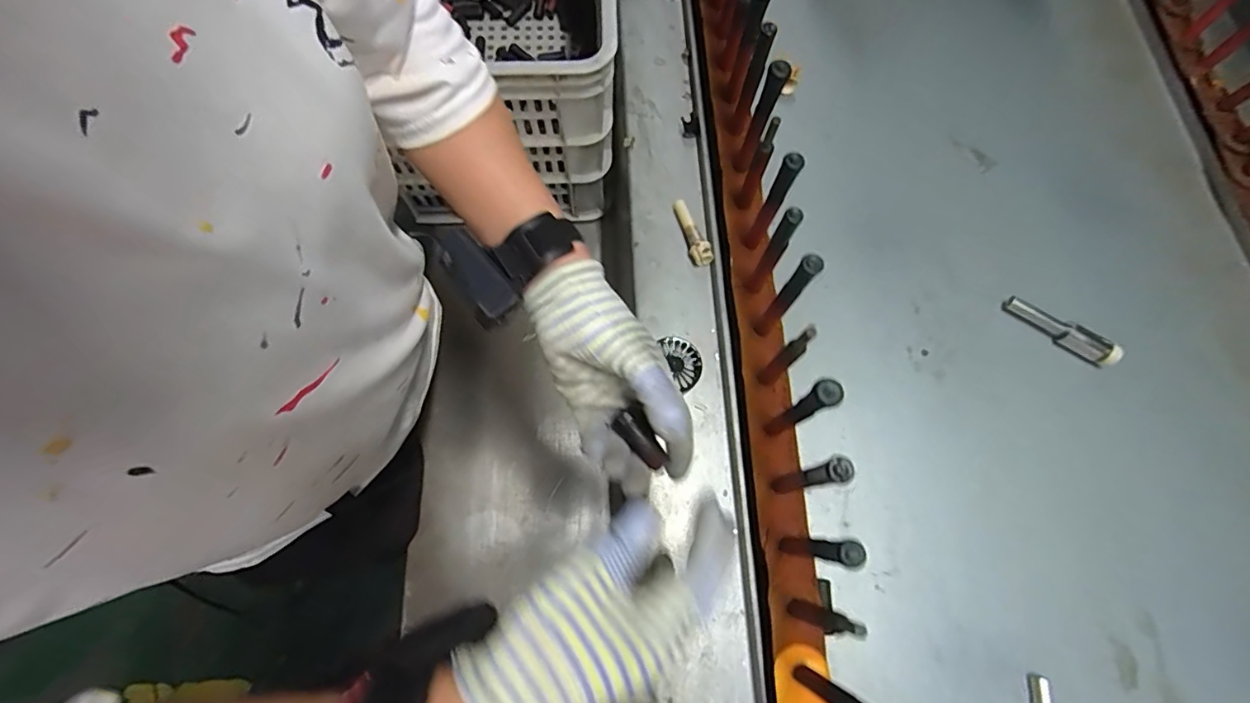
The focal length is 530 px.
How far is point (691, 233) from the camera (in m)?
0.592
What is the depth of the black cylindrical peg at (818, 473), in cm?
44.8
